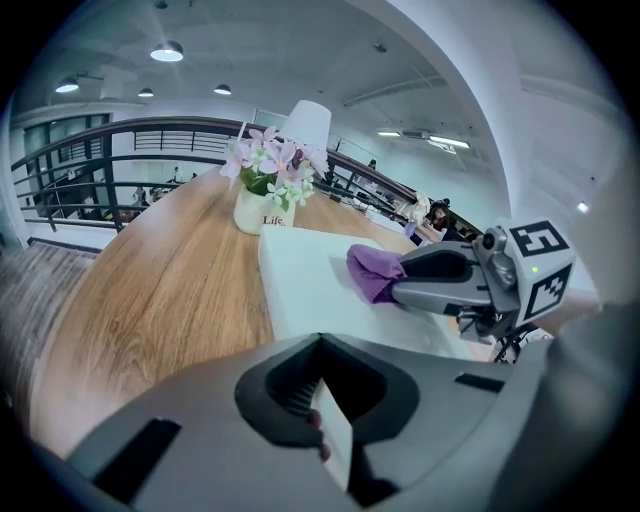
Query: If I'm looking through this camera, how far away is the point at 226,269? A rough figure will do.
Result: 20 centimetres
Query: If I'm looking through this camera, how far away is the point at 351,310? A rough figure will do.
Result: 14 centimetres
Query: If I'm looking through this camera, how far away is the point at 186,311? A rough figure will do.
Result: 13 centimetres
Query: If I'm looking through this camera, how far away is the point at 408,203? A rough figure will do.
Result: 125 centimetres
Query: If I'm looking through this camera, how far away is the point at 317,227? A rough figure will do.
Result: 41 centimetres
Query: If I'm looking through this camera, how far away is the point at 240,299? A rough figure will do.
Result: 17 centimetres
